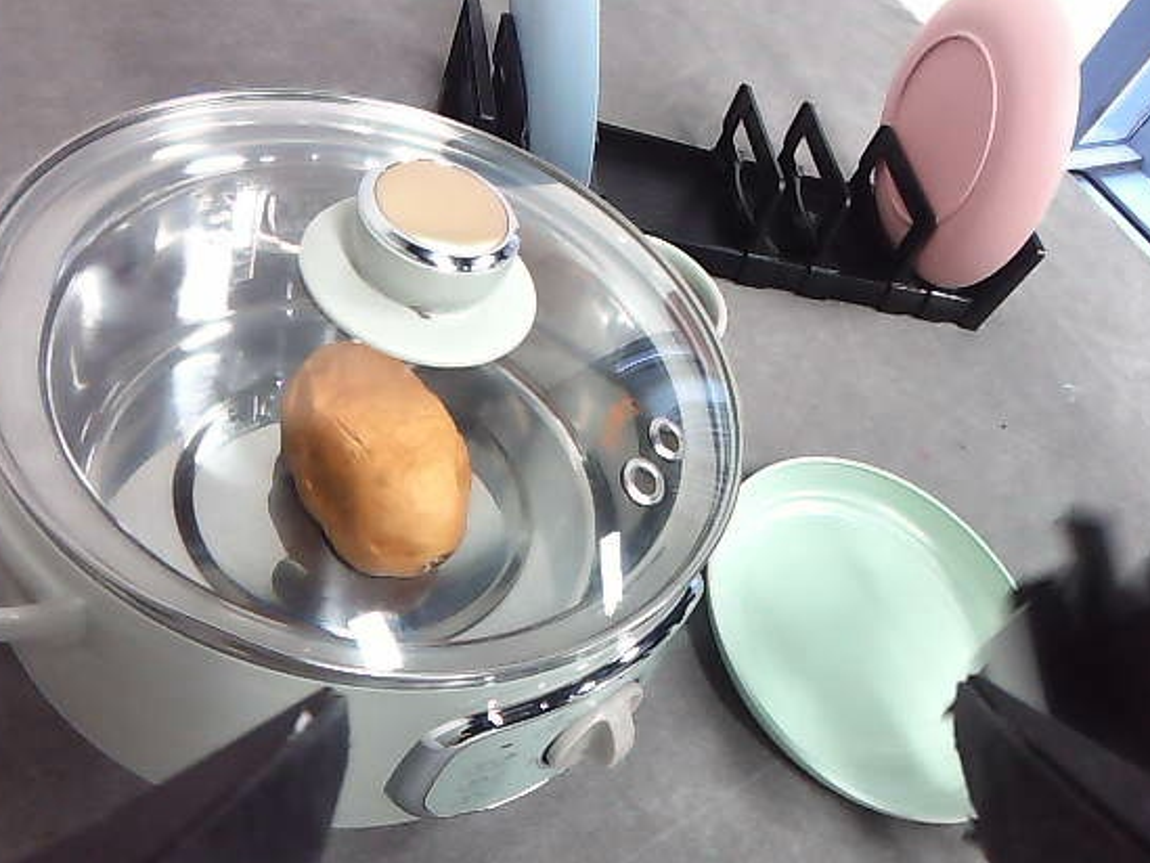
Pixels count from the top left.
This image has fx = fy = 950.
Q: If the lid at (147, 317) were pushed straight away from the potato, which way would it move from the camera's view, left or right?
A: left
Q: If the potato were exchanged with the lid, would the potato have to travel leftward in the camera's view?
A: yes
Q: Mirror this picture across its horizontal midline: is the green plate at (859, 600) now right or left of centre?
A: right
